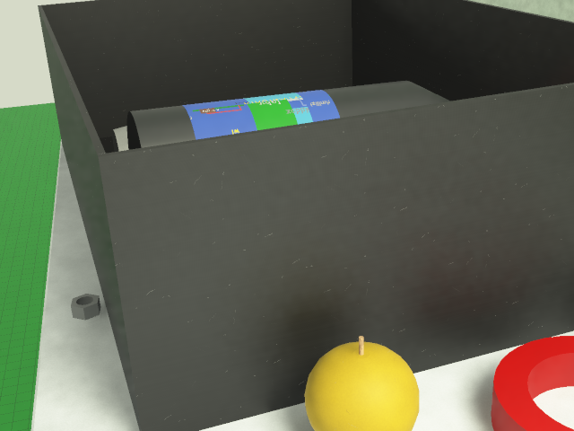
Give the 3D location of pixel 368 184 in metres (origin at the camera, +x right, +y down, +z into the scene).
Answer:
(0.044, -0.017, 0.408)

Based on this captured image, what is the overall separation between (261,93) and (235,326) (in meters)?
0.631

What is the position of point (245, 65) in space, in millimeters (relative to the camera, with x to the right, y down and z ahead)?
(-54, -196, 981)

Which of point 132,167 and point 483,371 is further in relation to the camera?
point 483,371

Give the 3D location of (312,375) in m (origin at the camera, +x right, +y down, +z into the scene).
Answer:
(0.014, 0.085, 0.398)

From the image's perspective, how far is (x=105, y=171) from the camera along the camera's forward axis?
0.356m

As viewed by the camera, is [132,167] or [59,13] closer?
[132,167]

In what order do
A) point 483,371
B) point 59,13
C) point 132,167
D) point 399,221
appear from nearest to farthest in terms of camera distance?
point 132,167
point 399,221
point 483,371
point 59,13

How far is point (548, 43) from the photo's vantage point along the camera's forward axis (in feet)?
2.096

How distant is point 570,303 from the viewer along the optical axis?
0.493 meters

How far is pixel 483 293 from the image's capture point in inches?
18.29

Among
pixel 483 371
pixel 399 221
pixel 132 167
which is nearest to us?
pixel 132 167

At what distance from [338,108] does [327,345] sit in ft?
0.719

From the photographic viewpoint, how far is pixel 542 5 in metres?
4.066

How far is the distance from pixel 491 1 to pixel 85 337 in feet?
14.215

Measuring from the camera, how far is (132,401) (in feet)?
1.480

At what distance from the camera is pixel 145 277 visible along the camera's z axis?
0.383 metres

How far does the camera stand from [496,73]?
28.24 inches

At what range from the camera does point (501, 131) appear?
16.73 inches

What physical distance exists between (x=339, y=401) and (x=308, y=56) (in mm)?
699

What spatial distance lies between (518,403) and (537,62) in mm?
360

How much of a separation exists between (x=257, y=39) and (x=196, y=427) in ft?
2.125

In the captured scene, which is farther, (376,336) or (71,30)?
(71,30)
